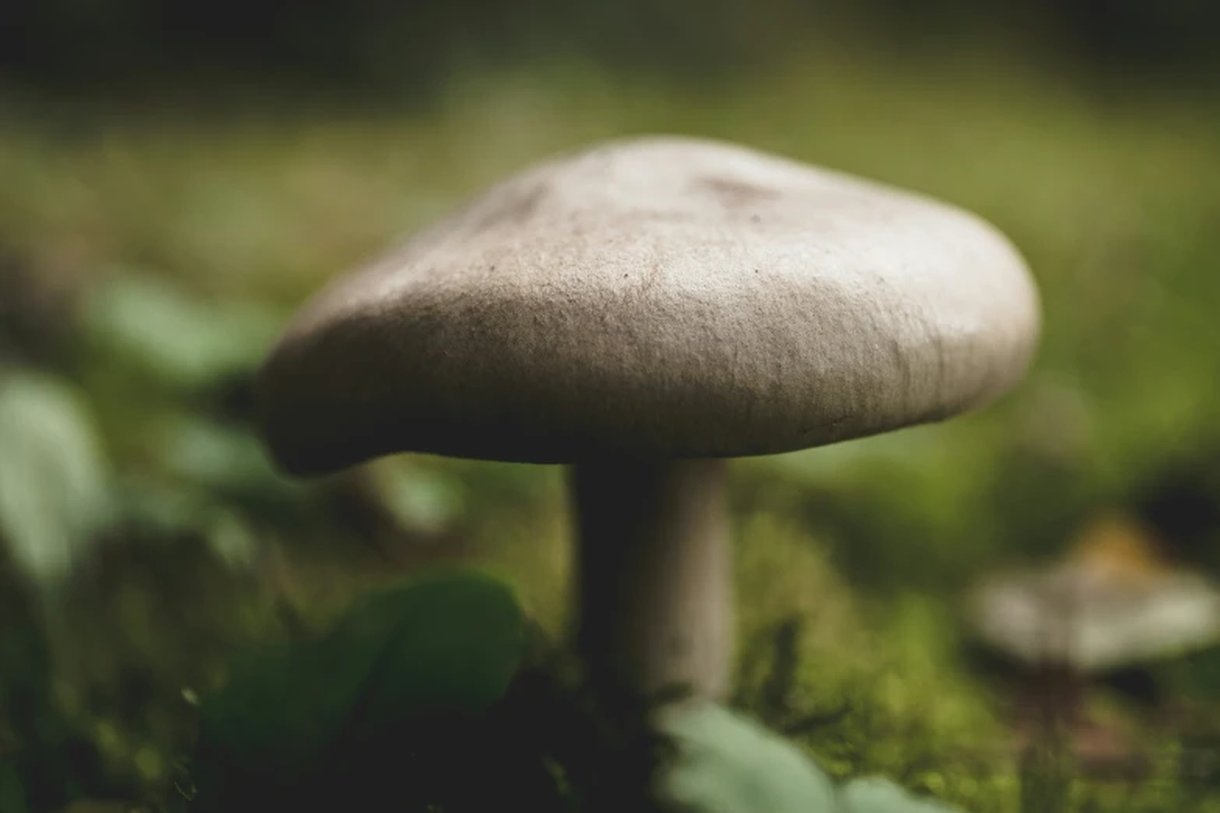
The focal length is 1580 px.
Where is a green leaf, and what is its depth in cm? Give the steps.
Pixel: (362, 682)
Edges: (200, 763), (518, 608)
Apparent span = √((518 − 200)² + (763 − 608)²) = 354 px
Real span ≈ 3.4 cm
Depth = focal length × real span / apparent span = 1580 × 3.4 / 354 = 15.2 cm
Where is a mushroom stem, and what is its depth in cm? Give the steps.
Pixel: (653, 575)
Edges: (641, 463), (666, 687)
Apparent span = √((666 − 641)² + (687 − 463)²) = 225 px
Real span ≈ 2.7 cm
Depth = focal length × real span / apparent span = 1580 × 2.7 / 225 = 19.0 cm
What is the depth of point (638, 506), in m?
0.187
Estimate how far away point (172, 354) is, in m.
0.218
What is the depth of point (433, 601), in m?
0.154
